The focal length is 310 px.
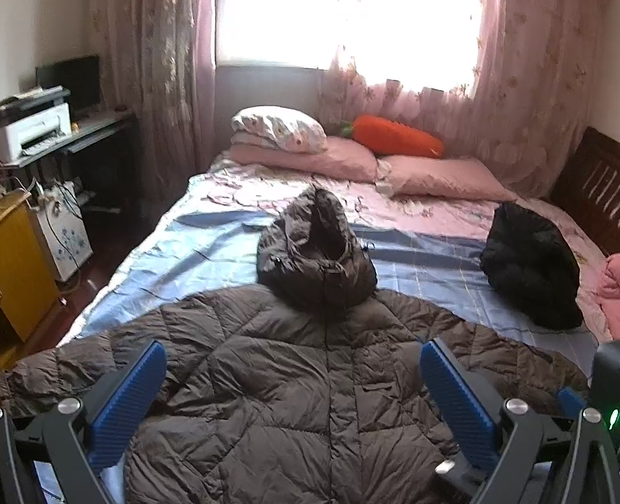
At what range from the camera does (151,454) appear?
0.31 metres

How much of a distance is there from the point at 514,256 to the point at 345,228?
0.47 meters

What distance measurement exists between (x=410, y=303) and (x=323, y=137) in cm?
89.0

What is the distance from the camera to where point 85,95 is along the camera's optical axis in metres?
1.28

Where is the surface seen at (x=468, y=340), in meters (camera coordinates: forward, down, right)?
(0.562, 0.182, 0.330)

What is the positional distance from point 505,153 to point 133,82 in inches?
83.14

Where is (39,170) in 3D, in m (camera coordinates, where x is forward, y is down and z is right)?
(0.962, -0.379, -1.222)

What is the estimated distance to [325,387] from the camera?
0.47 meters

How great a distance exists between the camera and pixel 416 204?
114.0 centimetres

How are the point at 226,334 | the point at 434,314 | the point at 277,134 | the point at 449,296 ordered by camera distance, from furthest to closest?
the point at 277,134 > the point at 449,296 > the point at 434,314 > the point at 226,334

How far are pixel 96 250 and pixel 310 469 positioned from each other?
161.1 centimetres

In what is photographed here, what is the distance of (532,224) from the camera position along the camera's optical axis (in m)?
0.68

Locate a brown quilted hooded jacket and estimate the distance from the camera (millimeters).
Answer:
(291,386), 466 millimeters

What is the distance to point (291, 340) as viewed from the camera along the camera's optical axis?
0.53m

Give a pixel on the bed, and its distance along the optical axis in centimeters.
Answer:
(171, 255), 72.8 centimeters

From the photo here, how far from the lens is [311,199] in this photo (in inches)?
31.22

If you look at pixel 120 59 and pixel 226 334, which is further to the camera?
pixel 120 59

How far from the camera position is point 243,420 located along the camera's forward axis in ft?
1.31

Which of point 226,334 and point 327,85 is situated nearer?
point 226,334
